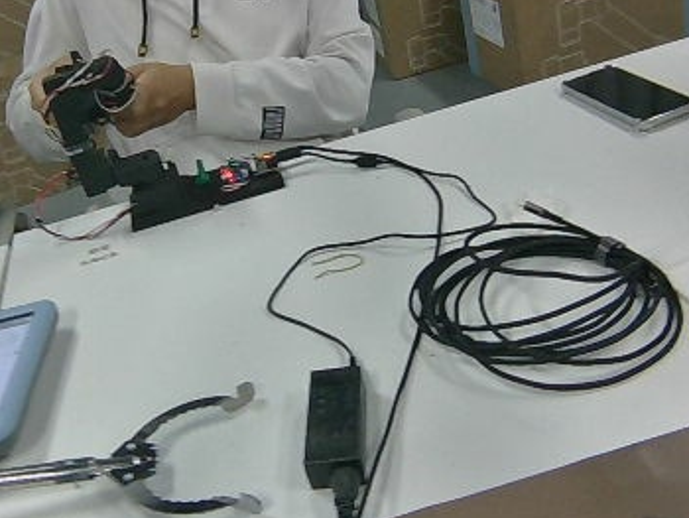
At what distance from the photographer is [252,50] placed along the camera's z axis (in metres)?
1.37

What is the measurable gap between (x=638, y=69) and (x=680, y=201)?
1.033ft

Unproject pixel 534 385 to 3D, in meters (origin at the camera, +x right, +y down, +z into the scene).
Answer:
(0.152, 0.101, 0.754)

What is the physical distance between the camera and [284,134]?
1354mm

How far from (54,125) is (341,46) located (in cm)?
51.0

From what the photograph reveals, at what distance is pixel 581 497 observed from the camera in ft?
1.85

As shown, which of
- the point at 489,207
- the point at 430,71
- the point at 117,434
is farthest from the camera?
the point at 430,71

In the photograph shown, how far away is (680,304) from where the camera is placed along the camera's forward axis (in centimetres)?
79.5

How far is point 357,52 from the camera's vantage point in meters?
1.42

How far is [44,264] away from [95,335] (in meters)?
0.19

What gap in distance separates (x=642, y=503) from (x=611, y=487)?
20 millimetres

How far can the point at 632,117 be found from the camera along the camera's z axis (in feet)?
3.48

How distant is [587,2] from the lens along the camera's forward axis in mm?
2665

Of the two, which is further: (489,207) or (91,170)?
(91,170)

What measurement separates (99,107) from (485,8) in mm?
1933

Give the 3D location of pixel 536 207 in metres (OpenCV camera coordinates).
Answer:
(0.195, -0.053, 0.949)

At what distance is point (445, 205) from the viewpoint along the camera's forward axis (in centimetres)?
100.5

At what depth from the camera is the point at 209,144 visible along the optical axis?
4.385ft

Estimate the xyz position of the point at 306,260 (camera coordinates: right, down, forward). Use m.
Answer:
(-0.041, 0.002, 0.974)

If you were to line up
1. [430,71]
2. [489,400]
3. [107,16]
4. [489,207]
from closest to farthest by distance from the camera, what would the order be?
1. [489,400]
2. [489,207]
3. [107,16]
4. [430,71]

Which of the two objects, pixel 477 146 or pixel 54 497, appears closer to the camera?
pixel 54 497

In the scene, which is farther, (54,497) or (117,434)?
(117,434)

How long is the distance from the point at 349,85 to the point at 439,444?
0.79 m
